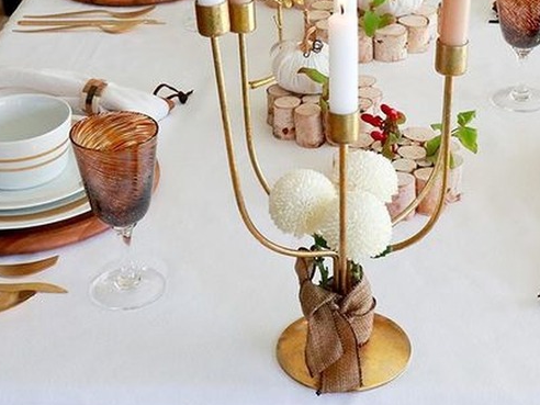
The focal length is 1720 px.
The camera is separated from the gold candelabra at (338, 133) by 1.55 metres.
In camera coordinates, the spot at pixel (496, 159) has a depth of 2.03 metres.
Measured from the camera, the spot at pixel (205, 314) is 1.77 metres away.
